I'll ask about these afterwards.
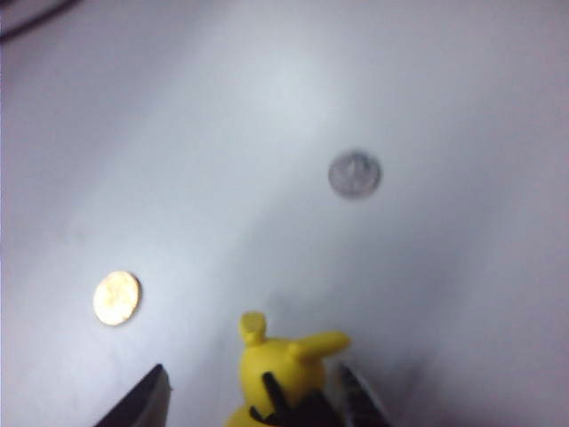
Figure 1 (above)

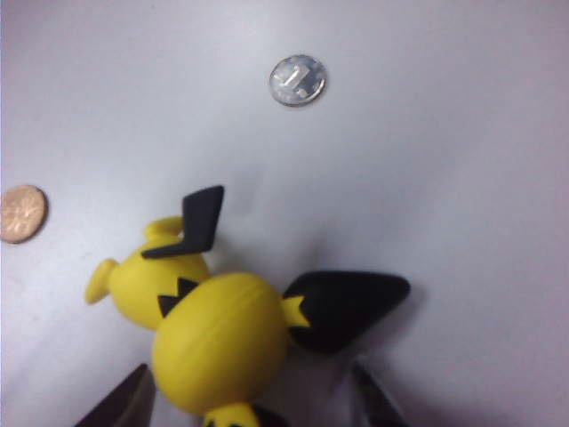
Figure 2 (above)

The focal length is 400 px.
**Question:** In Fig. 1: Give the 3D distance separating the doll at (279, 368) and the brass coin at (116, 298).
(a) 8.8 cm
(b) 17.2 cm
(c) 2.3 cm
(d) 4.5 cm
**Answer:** (a)

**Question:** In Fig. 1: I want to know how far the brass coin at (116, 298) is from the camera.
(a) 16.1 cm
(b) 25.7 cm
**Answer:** (a)

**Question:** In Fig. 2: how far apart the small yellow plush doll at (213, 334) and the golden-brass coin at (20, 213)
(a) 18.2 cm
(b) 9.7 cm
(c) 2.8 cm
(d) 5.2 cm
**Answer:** (b)

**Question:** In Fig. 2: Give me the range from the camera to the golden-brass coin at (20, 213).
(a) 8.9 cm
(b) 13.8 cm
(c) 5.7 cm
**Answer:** (b)

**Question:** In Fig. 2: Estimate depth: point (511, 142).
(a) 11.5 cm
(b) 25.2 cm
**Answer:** (a)

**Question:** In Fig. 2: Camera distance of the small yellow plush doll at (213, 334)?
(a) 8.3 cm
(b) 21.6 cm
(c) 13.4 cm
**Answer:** (a)

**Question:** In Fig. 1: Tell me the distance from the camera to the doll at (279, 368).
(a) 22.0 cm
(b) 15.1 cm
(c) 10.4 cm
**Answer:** (c)

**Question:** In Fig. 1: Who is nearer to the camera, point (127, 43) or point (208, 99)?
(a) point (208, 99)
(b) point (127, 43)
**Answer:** (a)

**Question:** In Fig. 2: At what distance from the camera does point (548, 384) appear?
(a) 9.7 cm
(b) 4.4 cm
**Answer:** (a)

